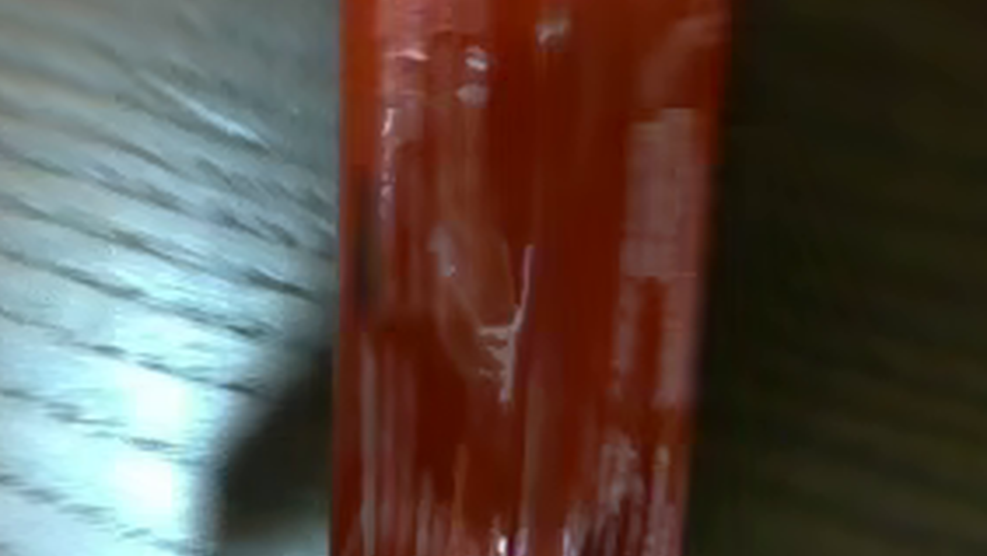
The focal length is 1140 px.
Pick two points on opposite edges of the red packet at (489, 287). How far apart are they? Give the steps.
True size ≈ 2.8 cm
Edges: (343, 286), (696, 289)
Apparent size = √((696 − 343)² + (289 − 286)²) = 353 px
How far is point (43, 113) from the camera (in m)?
0.10
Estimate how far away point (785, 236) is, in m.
0.09
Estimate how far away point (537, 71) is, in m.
0.09
